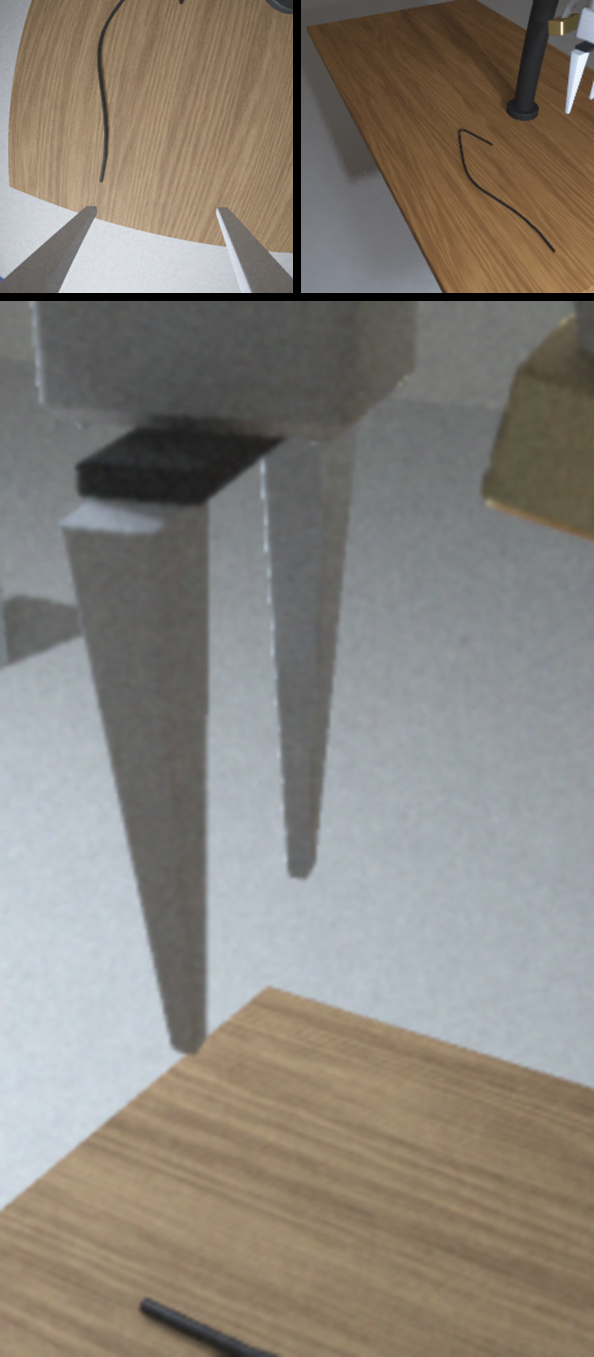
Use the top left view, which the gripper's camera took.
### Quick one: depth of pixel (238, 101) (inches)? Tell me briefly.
Along the camera's viewing axis, pixel (238, 101) is 12.5 in out.

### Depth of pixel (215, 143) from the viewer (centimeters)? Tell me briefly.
In camera coordinates, pixel (215, 143) has a depth of 34.0 cm.

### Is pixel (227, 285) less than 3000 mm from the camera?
Yes

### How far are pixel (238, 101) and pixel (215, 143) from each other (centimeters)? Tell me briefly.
The straight-line distance between pixel (238, 101) and pixel (215, 143) is 7.6 cm.

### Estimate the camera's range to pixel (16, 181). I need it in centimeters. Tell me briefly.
Pixel (16, 181) lies at roughly 41.6 cm from the camera.

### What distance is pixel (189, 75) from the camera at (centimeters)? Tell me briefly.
Looking through the camera, pixel (189, 75) is about 31.8 cm away.

